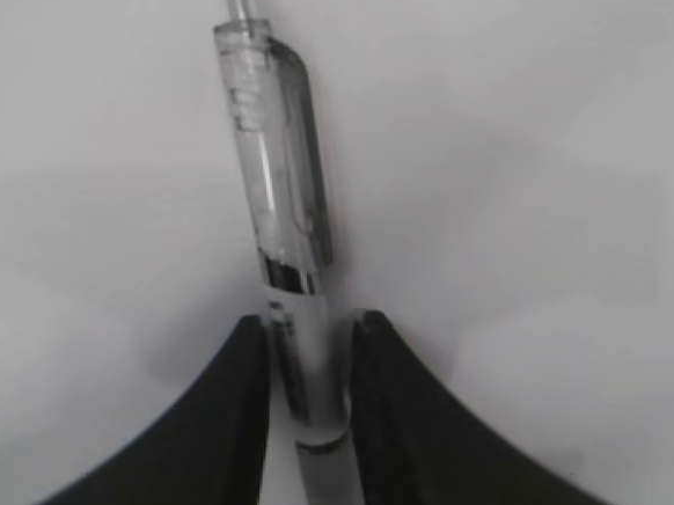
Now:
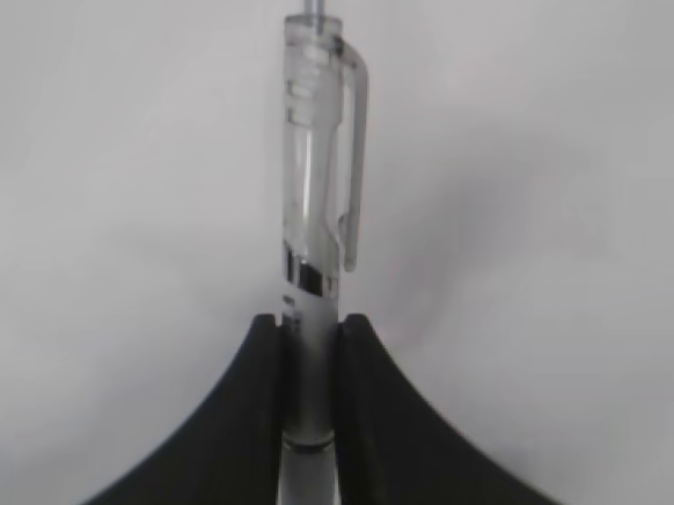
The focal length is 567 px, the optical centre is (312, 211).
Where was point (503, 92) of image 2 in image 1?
[496, 39]
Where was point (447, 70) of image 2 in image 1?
[425, 10]
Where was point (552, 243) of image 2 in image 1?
[553, 230]
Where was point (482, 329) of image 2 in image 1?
[465, 333]
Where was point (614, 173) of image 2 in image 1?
[632, 143]
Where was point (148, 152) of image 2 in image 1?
[46, 118]
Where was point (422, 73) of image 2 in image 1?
[393, 15]
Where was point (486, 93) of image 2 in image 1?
[475, 40]
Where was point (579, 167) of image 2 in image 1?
[589, 135]
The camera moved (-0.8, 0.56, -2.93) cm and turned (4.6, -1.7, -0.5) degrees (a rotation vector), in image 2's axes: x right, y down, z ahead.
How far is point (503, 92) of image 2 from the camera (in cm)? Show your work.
Match in image 1: (496, 39)
Lens distortion: small
Corrected for the turn = (496, 39) rotated by (-4.6, 1.7, 0.5) degrees = (512, 88)
Shift in x = 512 - 503 = 9 px, too small to triangulate
Depth: about 13.9 cm
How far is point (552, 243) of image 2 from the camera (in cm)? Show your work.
Match in image 1: (553, 230)
Lens distortion: small
Corrected for the turn = (553, 230) rotated by (-4.6, 1.7, 0.5) degrees = (574, 279)
Shift in y = 279 - 243 = 36 px
Pixels from centre = 279 - 211 = 68 px
Depth = (focal length * move down - pixels from centre * move ahead) / shift = (567 * 0.56 - 68 * (-2.93)) / 36 = (317.52 - (-199.24)) / 36 = 516.76 / 36 = 14.4 cm
